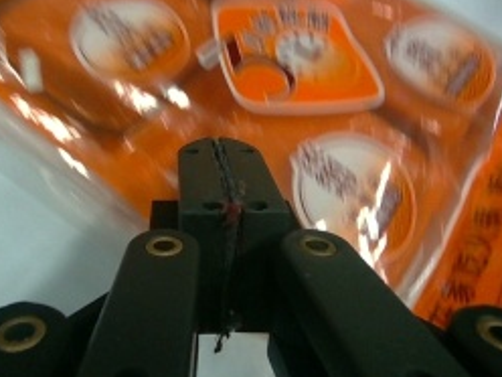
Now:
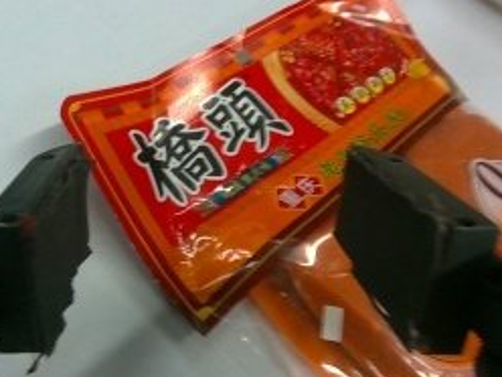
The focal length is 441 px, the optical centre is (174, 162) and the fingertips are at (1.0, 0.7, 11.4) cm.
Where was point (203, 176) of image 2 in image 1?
out of view
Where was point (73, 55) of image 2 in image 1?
out of view
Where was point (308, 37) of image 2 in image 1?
out of view
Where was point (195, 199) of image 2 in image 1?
out of view
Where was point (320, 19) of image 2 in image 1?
out of view
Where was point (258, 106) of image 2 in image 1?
out of view
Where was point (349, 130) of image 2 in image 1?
out of view
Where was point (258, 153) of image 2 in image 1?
out of view
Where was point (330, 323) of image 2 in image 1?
[31, 70]
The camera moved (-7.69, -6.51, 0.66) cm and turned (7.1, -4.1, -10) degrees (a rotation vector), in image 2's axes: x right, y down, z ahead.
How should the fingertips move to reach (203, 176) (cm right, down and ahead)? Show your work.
Same point in image 1: out of view, so can't triangulate
Estimated depth ≈ 16.0 cm
Right of the camera = (x − centre x) × depth / focal length = (203 − 174) × 16.0 / 441 = 1.1 cm
Down from the camera = (y − centre y) × depth / focal length = (176 − 162) × 16.0 / 441 = 0.5 cm
Offset = (right, down, depth) − fingertips = (1.1, 0.5, 16.0) − (1.0, 0.7, 11.4) = (0.1, -0.2, 4.6) cm
Between the fingers? no
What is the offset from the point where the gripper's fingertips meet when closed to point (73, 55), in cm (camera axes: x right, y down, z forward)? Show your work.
Same point in image 1: out of view, so can't triangulate
Estimated depth ≈ 19.6 cm
Right of the camera = (x − centre x) × depth / focal length = (73 − 174) × 19.6 / 441 = -4.5 cm
Down from the camera = (y − centre y) × depth / focal length = (55 − 162) × 19.6 / 441 = -4.8 cm
Offset = (right, down, depth) − fingertips = (-4.5, -4.8, 19.6) − (1.0, 0.7, 11.4) = (-5.5, -5.5, 8.2) cm
Between the fingers? no
